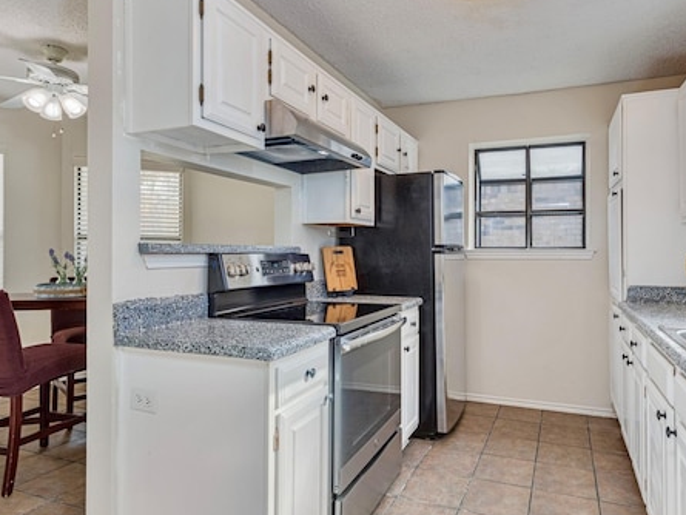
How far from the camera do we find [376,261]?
3096 mm

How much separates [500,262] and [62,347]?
314cm

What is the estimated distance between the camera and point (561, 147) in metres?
3.44

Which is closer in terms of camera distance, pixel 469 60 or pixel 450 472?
pixel 450 472

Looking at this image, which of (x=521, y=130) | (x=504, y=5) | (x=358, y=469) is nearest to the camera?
(x=358, y=469)

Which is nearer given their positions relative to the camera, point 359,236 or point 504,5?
point 504,5

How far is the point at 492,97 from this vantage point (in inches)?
142

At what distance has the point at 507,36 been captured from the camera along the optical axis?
260 cm

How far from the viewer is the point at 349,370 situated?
74.3 inches

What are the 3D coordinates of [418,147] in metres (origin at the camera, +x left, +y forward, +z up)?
(-0.69, 3.87, 0.98)

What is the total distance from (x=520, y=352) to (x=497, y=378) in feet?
0.97

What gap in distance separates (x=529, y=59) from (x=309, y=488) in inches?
113

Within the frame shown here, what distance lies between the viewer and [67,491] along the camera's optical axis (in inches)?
98.9

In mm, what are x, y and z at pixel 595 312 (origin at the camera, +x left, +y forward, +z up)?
(-1980, 3243, -427)

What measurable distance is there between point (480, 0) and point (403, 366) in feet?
6.75

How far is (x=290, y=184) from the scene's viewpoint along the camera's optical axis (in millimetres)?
2742

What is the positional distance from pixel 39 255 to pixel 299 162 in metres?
3.24

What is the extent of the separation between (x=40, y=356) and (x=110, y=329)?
143 cm

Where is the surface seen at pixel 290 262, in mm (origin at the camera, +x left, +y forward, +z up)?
(278, 2547, -30)

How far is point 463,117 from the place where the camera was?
12.2 feet

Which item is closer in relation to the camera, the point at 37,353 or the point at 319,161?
the point at 319,161

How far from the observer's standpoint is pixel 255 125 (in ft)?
6.26

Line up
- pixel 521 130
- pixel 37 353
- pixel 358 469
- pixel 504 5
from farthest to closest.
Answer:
pixel 521 130
pixel 37 353
pixel 504 5
pixel 358 469
